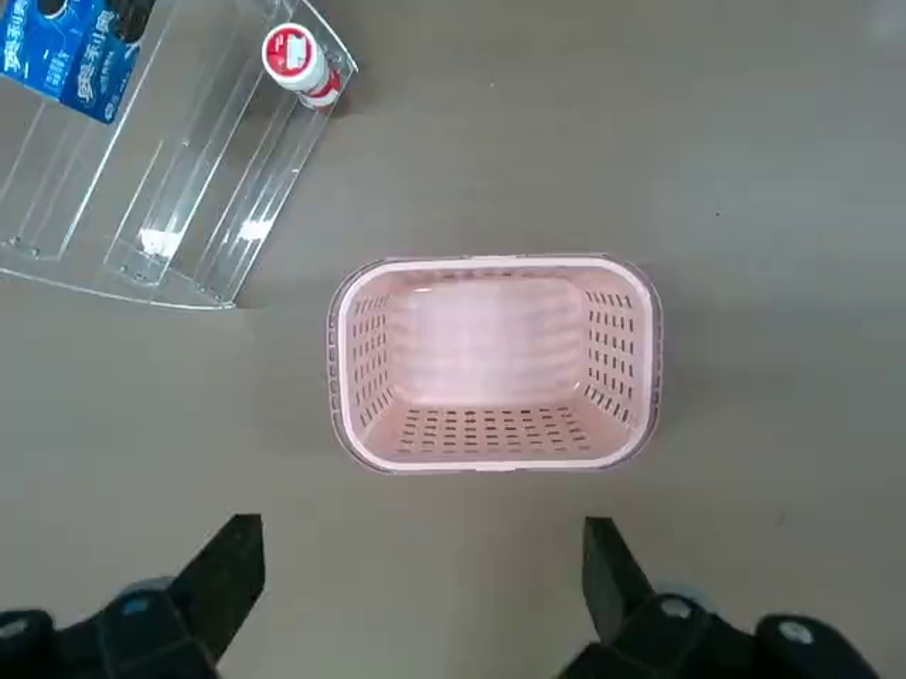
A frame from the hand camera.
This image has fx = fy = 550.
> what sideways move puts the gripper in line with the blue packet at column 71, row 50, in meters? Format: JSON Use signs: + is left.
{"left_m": 0.264}
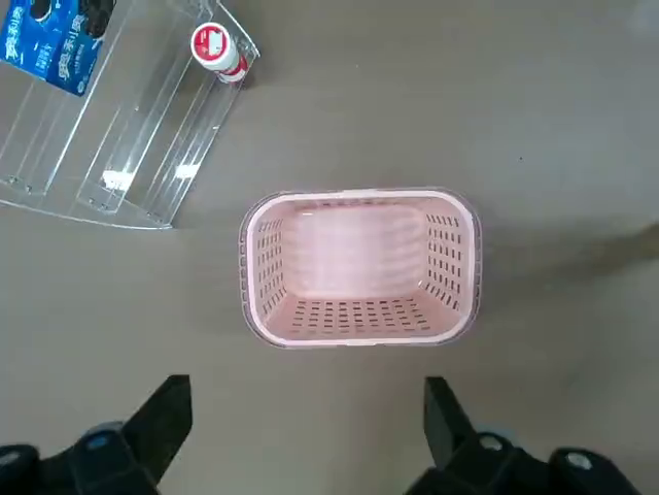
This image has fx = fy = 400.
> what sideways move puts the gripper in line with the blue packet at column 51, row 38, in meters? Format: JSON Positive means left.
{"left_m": 0.266}
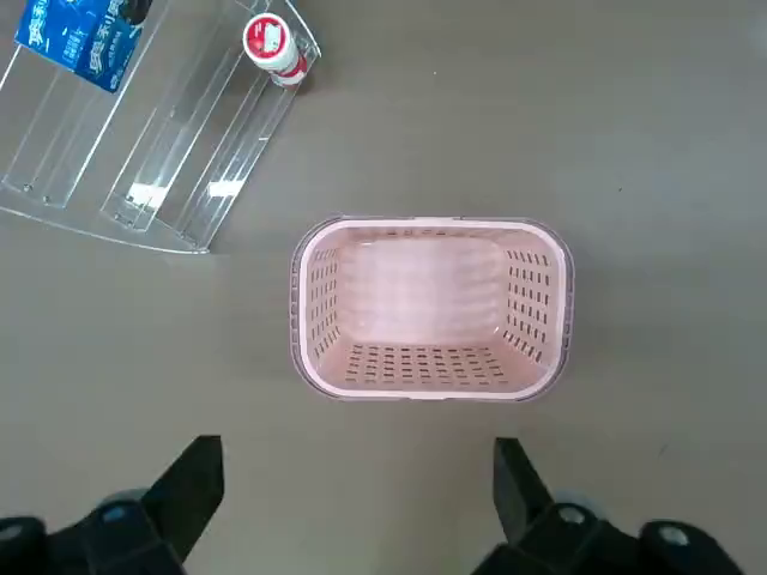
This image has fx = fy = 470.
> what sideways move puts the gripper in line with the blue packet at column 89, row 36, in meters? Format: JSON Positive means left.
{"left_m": 0.241}
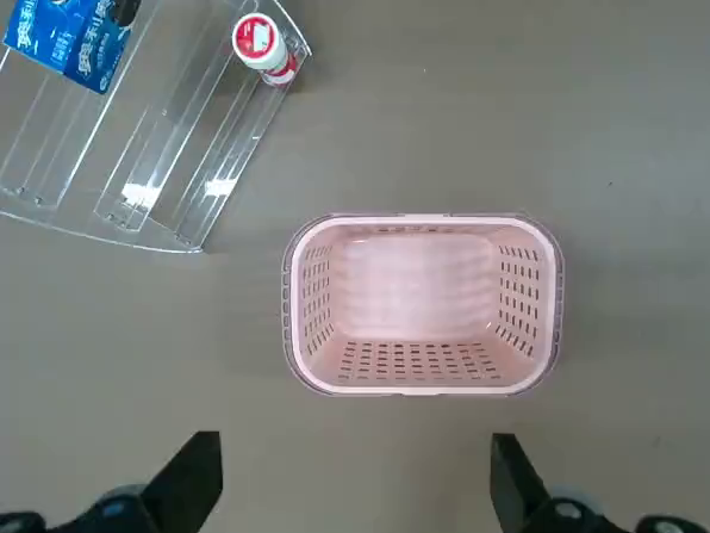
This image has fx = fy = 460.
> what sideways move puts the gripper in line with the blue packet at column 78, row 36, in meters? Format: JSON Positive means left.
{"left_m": 0.250}
